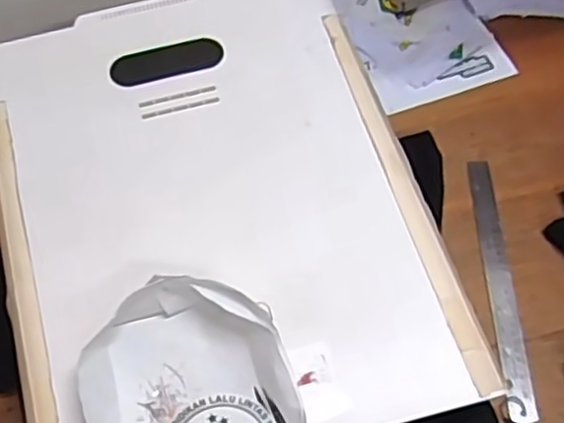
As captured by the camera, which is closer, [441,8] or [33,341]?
[33,341]

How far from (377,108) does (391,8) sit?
0.34 meters

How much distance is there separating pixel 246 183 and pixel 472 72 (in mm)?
438

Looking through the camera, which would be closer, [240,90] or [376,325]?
[376,325]

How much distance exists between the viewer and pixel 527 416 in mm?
736

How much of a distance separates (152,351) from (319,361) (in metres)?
0.15

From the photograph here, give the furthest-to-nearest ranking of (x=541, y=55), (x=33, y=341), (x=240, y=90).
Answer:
(x=541, y=55)
(x=240, y=90)
(x=33, y=341)

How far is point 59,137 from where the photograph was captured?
67.5cm

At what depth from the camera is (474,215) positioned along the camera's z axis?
85.3 centimetres

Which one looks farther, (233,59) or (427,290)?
(233,59)

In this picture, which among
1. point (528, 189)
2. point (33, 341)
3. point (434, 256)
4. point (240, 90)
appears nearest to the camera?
point (33, 341)

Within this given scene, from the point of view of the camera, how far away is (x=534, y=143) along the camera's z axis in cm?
89.8

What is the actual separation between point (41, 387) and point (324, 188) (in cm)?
32.0

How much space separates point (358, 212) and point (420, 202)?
64mm

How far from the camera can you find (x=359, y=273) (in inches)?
24.62

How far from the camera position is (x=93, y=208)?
644mm

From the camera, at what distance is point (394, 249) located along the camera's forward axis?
2.088 feet

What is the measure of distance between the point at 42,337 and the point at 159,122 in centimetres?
25.1

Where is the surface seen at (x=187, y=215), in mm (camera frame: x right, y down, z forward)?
(-92, 4, 650)

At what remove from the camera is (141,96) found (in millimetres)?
709

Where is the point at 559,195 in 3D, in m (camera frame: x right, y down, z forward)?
(0.333, -0.017, 0.865)

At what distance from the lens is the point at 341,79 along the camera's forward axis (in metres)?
0.72

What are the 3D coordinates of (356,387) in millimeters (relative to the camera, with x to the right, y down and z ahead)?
(62, 148, 571)
